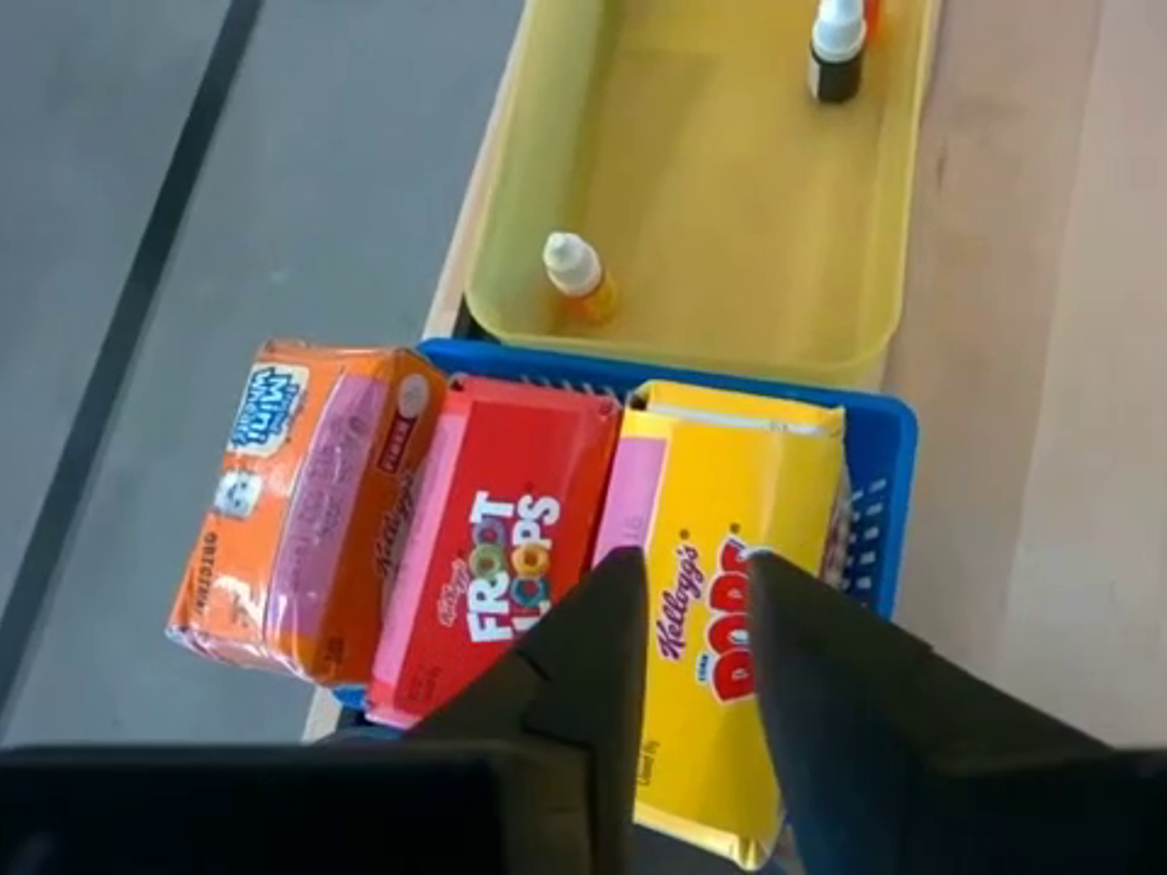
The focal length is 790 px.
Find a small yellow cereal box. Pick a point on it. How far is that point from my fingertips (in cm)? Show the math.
Where the fingertips would meet: at (697, 584), depth ≈ 11.0 cm
Small yellow cereal box: at (728, 465), depth ≈ 14.8 cm
Forward = object depth - fingertip depth = 14.8 - 11.0 = 3.8 cm
Right of the fingertips ≈ 0.9 cm
Down from the fingertips ≈ -1.6 cm
Distance = √(forward² + right² + down²) = √(3.8² + 0.9² + (-1.6)²) = 4.2 cm
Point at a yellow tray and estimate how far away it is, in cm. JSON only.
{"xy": [733, 185], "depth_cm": 30.2}
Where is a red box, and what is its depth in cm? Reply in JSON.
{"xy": [516, 463], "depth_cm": 15.5}
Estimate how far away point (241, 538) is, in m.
0.172
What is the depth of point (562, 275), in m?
0.264
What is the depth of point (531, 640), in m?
0.077
